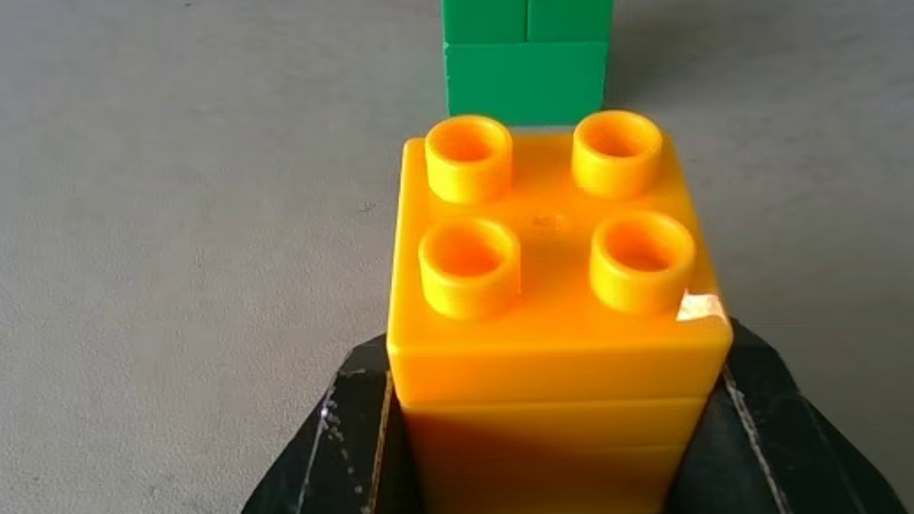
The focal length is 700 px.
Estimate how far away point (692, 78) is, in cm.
14.7
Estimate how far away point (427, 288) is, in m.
0.068
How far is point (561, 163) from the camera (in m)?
0.083
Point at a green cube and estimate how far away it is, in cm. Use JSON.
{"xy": [528, 83], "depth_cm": 13.4}
